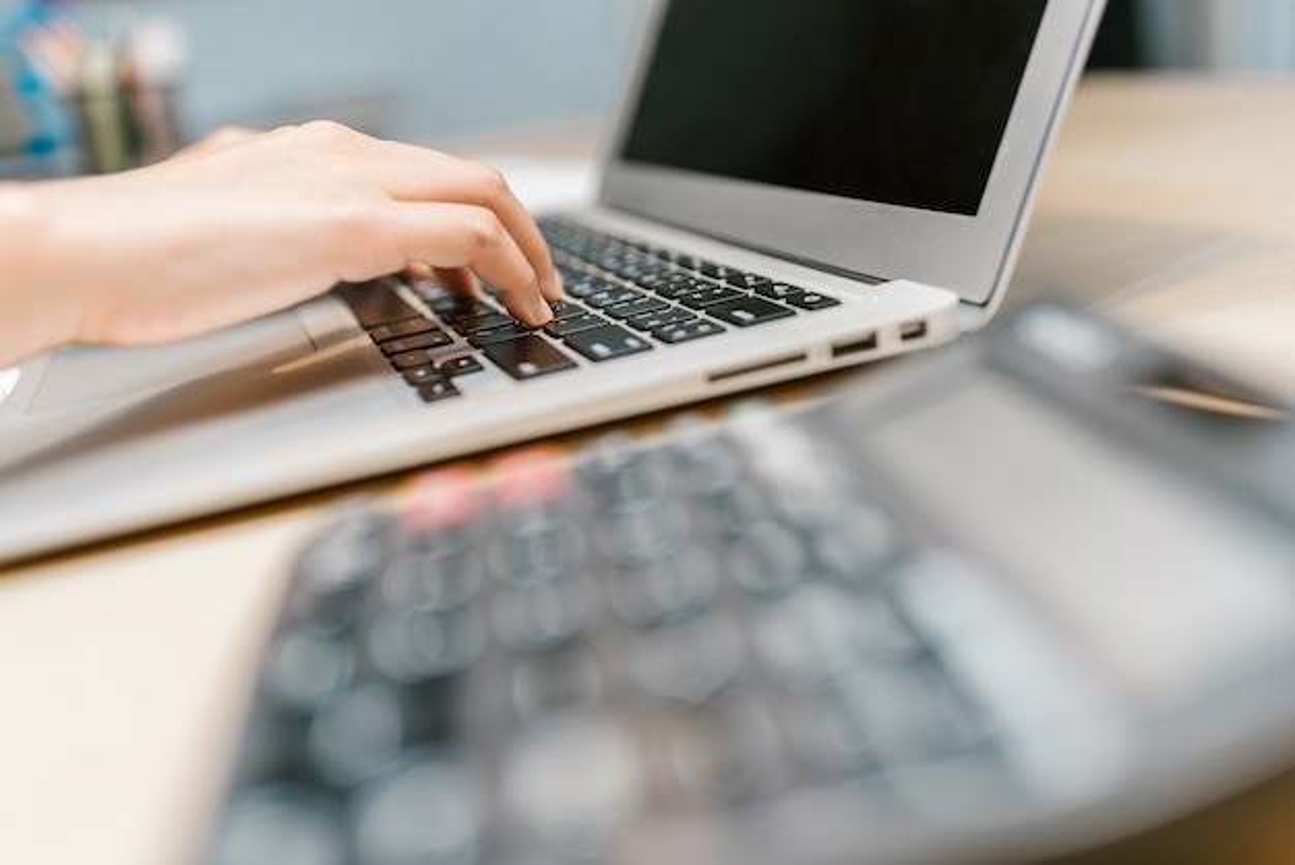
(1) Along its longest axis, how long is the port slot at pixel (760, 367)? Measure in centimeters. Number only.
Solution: 2.7
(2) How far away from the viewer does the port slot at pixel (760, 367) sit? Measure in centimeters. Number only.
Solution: 49.5
